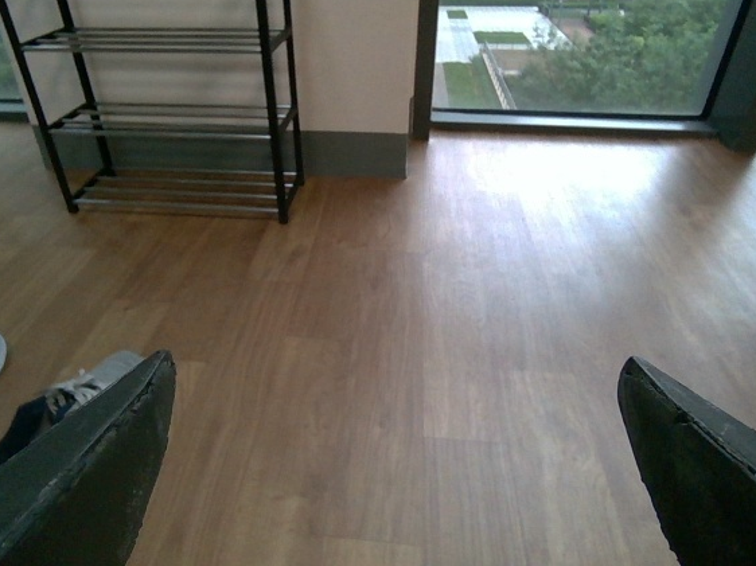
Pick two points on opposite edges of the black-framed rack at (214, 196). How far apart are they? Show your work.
True size: about 58.0 cm
Edges: (19, 71), (295, 71)
Apparent size = 295 - 19 = 276 px
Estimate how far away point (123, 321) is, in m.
0.892
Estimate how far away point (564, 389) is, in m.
0.754
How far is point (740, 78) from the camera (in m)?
1.462
